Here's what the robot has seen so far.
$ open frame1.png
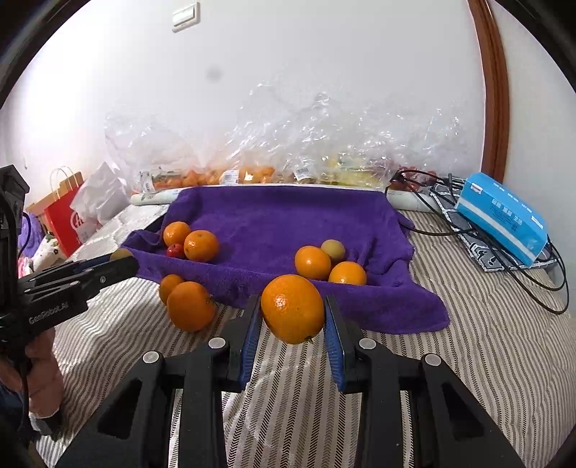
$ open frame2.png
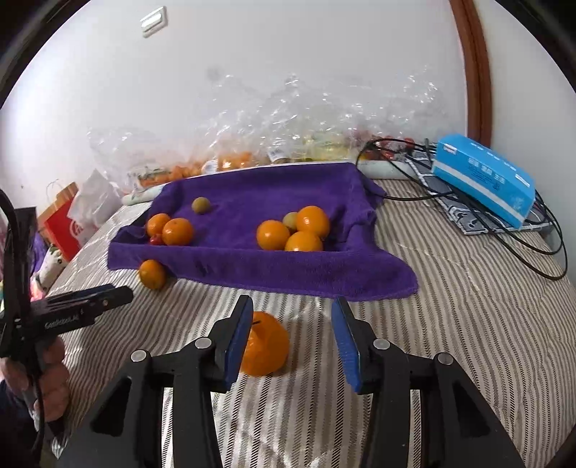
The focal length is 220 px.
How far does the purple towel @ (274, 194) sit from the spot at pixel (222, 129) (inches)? ~9.7 inches
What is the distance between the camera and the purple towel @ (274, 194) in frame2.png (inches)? ~12.9 inches
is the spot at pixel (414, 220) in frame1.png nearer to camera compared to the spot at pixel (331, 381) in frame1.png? No
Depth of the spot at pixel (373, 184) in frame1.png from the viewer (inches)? ~12.6 inches
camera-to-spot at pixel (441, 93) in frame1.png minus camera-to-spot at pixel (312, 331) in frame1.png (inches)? ~9.5 inches
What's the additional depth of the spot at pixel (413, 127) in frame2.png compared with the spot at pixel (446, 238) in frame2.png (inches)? ~6.9 inches
